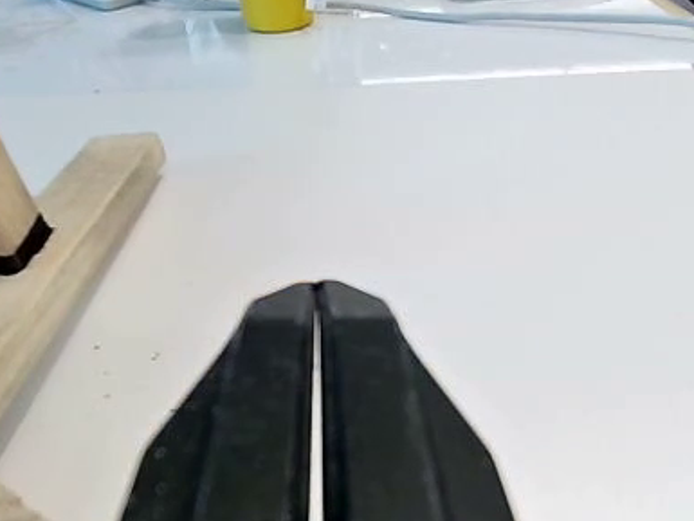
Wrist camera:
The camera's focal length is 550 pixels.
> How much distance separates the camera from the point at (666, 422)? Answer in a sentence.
The camera sees the point at (666, 422) at a depth of 18.5 centimetres.
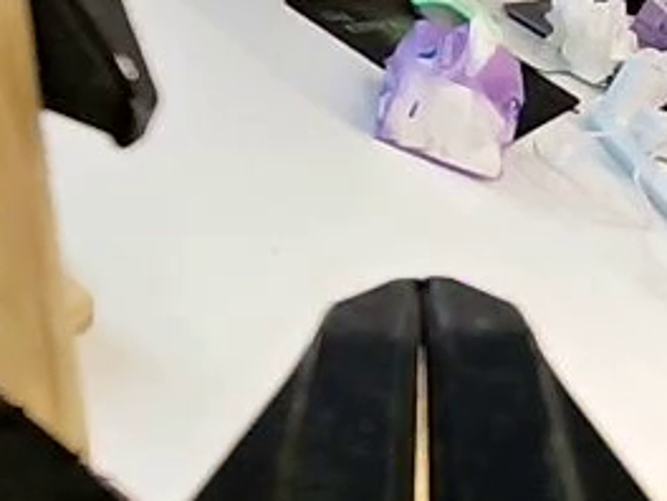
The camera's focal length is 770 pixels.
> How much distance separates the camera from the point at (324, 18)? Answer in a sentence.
The camera sees the point at (324, 18) at a depth of 57.0 centimetres.
